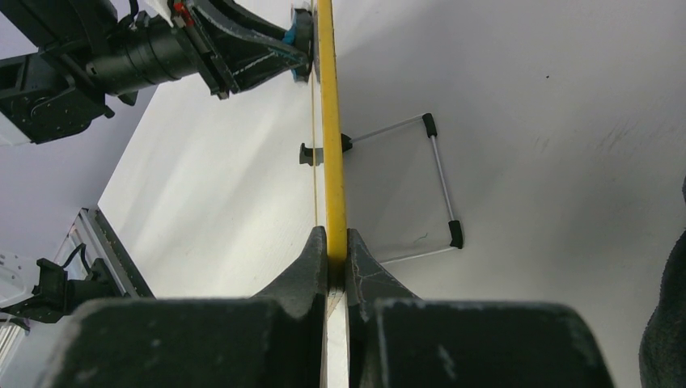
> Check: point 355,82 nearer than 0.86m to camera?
Yes
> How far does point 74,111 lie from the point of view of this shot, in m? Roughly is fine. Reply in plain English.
The camera sees point 74,111 at a depth of 0.33m.
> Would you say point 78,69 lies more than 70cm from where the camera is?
No
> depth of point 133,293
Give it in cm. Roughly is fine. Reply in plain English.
The distance between the lens and point 133,293 is 62cm.
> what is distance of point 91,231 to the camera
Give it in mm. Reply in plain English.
Seen from the camera, point 91,231 lies at a depth of 780mm.
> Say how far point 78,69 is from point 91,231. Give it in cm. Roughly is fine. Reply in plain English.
Point 91,231 lies at a distance from point 78,69 of about 60cm.
